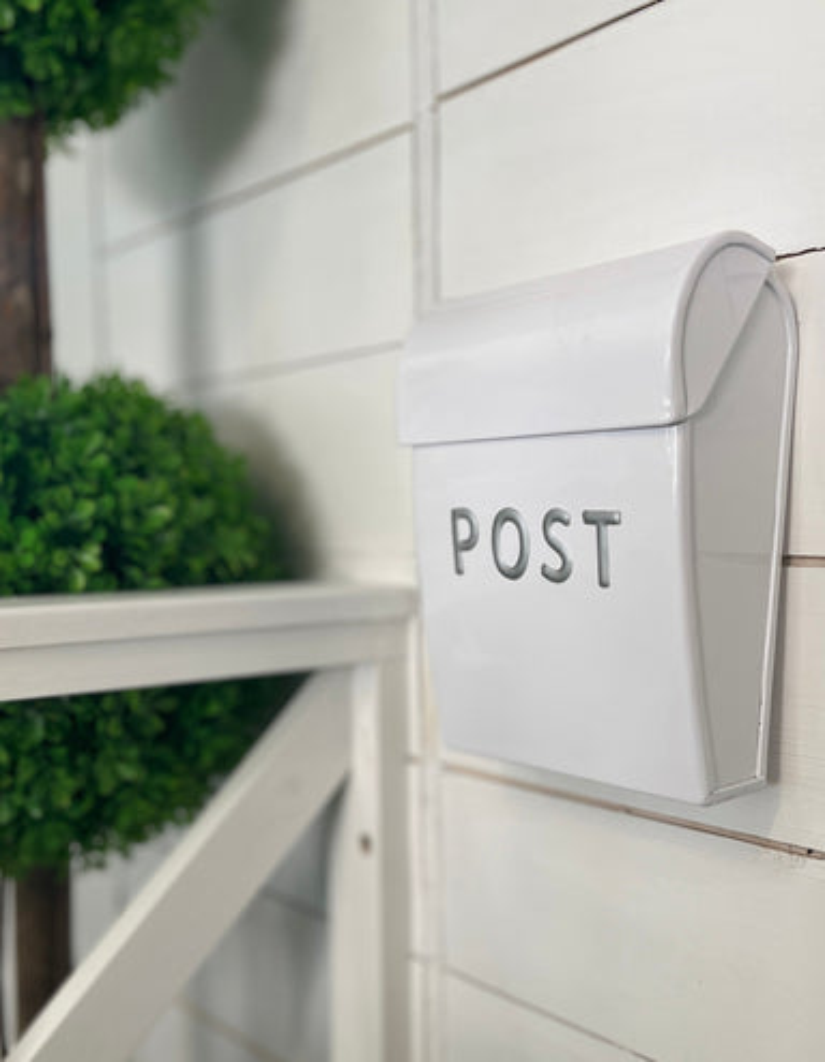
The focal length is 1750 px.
At what distance from the camera does the mailbox side panel @ column 742, row 536 appear?

1127 mm.

What is the depth value of the mailbox lid?

1131 mm.

How far away does the white mailbox sit from the point where this was shot?

1137 mm.

How far away does the surface at column 220, row 196 sit from the point where this was shot?

1675 mm.

Please determine how far apart the mailbox side panel @ column 742, row 536 and the mailbox lid @ column 585, row 345 are.

160 mm.

Q: distance between the surface at column 643, row 489 and the white mailbox @ column 606, row 517?

37 mm.

